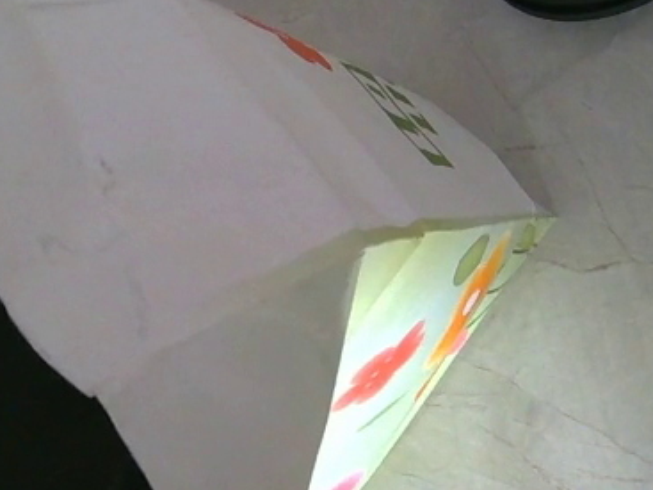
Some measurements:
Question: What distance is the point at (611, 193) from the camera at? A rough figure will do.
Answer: 28 centimetres.

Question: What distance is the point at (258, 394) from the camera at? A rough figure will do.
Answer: 8 centimetres.

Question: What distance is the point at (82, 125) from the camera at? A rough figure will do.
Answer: 8 centimetres.

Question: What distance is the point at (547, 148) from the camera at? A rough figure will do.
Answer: 29 centimetres.

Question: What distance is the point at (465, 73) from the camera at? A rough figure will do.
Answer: 31 centimetres.

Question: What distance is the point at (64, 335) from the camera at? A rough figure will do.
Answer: 7 centimetres.

